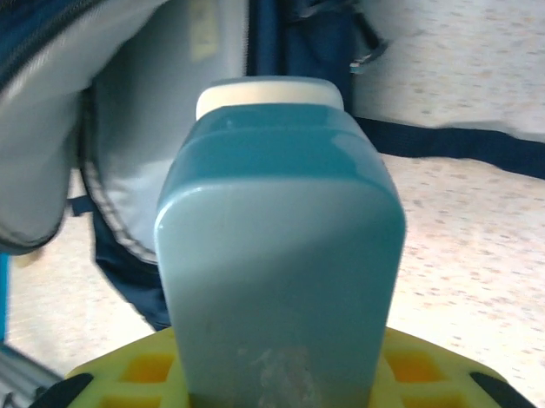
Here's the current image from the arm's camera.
What distance is the dark backpack strap at (455,145) from the camera at, in cm? A rough figure will do. Don't use digits.
twenty-four centimetres
Which has the larger depth value, the spot at (62,362) or the spot at (440,130)?
the spot at (62,362)
Tell me how far into the scene the spot at (231,359) sits, measured from the camera. Report lengths in cm. A rough figure will do. Don't use digits.
six centimetres
How far does the spot at (417,117) lie from the point of view of this shot, in cm? A rough figure will do. Don't use digits.
twenty-six centimetres
Work out which of the spot at (281,271) and the spot at (522,55) is closer to the camera.
the spot at (281,271)
